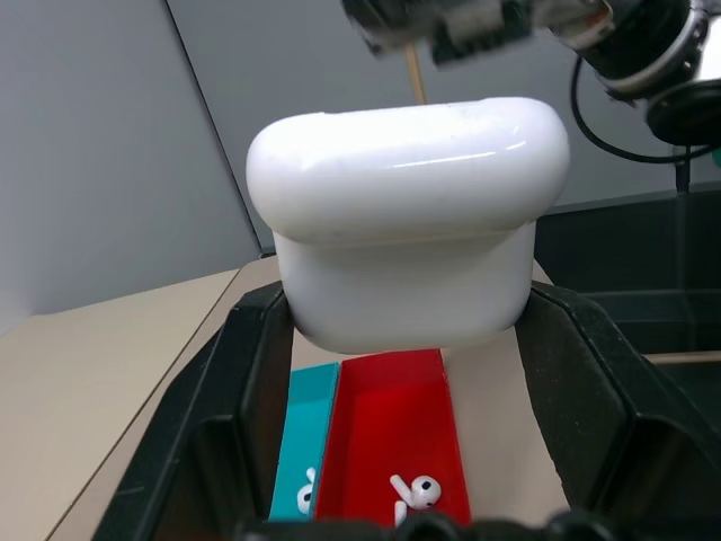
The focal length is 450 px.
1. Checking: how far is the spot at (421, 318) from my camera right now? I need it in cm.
8.6 cm
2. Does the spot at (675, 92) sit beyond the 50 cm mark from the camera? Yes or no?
No
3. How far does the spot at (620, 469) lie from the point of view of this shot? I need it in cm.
6.1 cm
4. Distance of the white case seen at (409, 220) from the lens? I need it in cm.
6.8 cm
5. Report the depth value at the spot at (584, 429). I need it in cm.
6.7 cm
